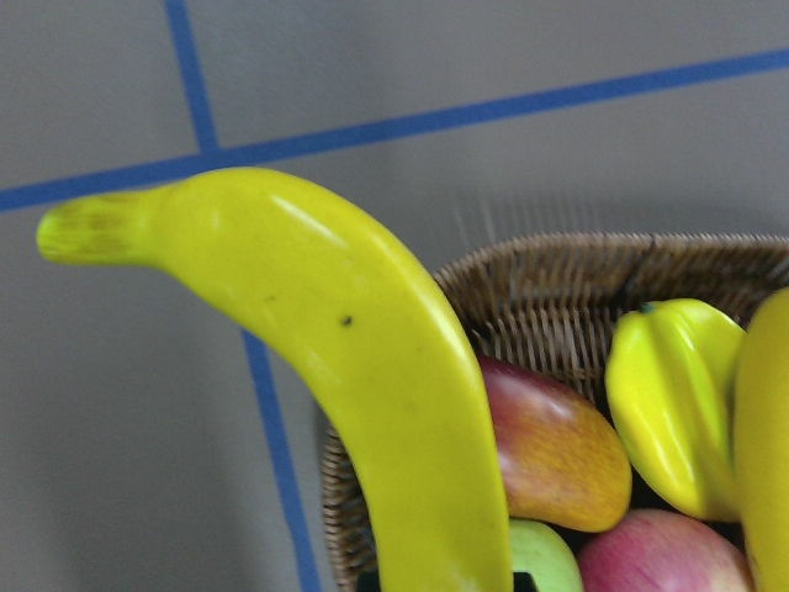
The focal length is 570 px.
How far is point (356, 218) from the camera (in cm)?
12.6
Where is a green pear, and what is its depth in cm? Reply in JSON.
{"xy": [540, 551], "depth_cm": 23.6}
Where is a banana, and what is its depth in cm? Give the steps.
Position in the image: (280, 253)
Opposite edges: (158, 186), (507, 529)
Apparent size = sqrt((507 - 158)**2 + (529 - 186)**2) = 489 px
Physical size ~ 11.4 cm
Distance from the camera = focal length * physical size / apparent size = 570 * 11.4 / 489 = 13.3 cm
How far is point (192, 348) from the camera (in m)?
0.283
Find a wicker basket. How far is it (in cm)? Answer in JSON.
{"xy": [538, 301], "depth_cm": 28.0}
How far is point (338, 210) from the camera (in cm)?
12.6
